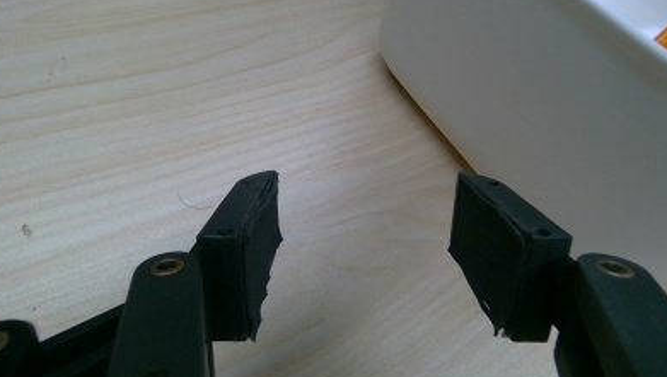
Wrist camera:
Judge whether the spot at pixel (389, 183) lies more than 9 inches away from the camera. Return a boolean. False
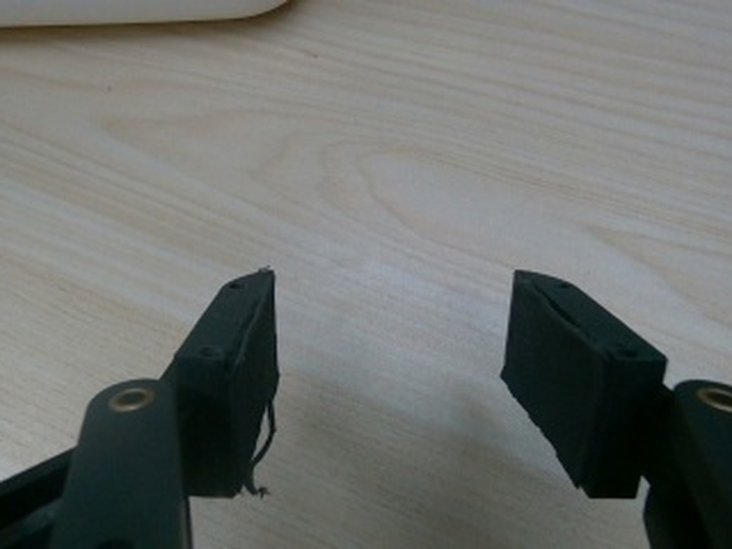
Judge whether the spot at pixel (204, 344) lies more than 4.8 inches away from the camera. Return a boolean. False
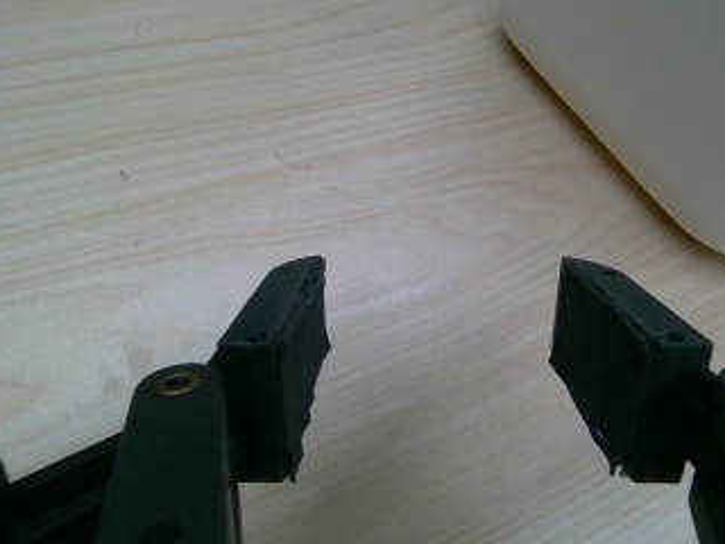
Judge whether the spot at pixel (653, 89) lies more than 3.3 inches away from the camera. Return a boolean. True
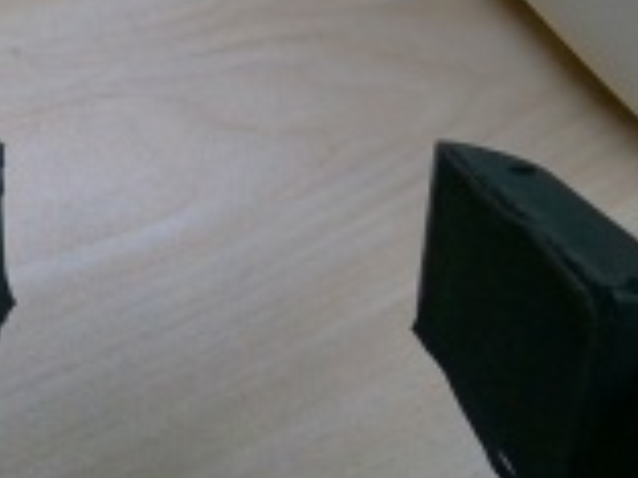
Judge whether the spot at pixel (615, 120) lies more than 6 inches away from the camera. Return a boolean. True
